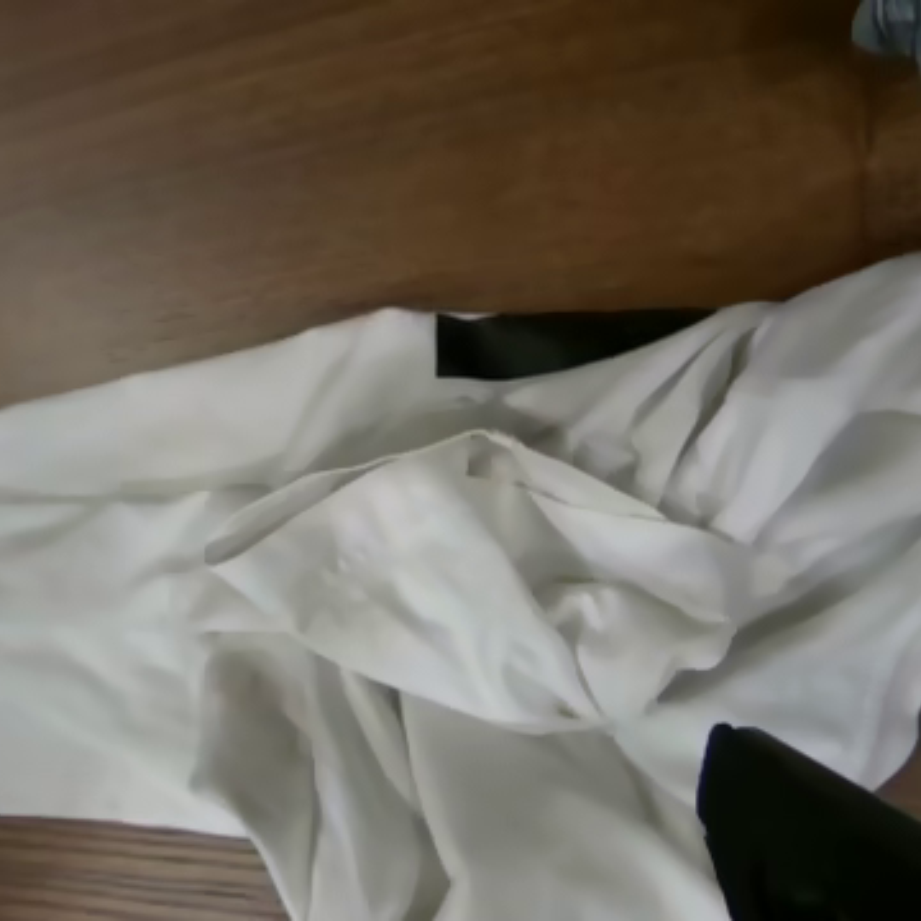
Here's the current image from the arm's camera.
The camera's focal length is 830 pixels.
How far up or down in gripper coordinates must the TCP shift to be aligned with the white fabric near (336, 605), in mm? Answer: down: 76 millimeters
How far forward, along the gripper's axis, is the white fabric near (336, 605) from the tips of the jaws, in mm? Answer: 142 millimeters
